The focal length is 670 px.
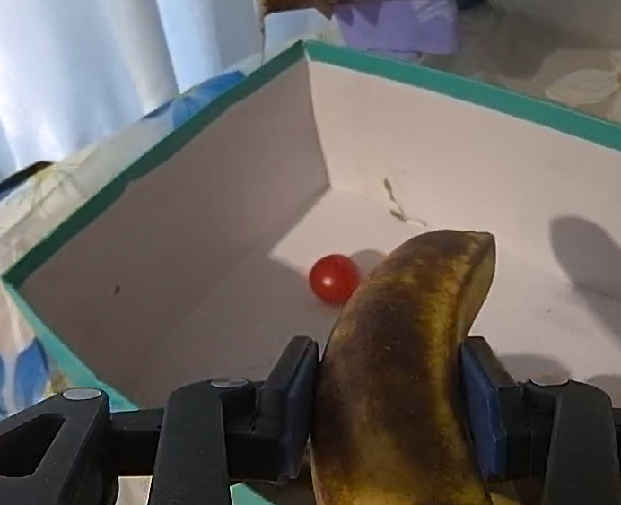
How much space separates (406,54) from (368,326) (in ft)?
0.983

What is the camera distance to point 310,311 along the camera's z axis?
1.197ft

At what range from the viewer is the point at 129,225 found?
12.28 inches

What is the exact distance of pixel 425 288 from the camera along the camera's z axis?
142mm

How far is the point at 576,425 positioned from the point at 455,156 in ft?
0.885

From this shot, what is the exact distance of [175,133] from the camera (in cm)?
31.3

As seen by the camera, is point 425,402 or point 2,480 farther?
point 425,402

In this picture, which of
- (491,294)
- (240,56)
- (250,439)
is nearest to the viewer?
(250,439)

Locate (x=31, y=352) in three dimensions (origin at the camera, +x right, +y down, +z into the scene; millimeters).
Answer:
(-163, 60, 365)

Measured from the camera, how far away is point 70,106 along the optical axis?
512 mm

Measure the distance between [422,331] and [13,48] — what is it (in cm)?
44.2

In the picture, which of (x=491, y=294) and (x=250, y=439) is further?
(x=491, y=294)

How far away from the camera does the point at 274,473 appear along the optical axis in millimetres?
103

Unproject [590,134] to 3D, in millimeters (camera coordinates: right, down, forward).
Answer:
(125, -52, 278)

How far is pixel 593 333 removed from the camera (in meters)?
0.323

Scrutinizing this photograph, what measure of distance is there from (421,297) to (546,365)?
20.5 centimetres

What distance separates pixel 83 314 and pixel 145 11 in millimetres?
293

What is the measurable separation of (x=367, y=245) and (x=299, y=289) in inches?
1.92

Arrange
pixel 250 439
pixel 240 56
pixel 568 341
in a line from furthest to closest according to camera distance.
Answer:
pixel 240 56 → pixel 568 341 → pixel 250 439

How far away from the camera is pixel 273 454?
102mm

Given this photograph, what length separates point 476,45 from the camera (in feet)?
1.719

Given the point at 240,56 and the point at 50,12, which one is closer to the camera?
the point at 50,12

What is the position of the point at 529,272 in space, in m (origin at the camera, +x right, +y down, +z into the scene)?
(0.120, 0.012, 0.357)
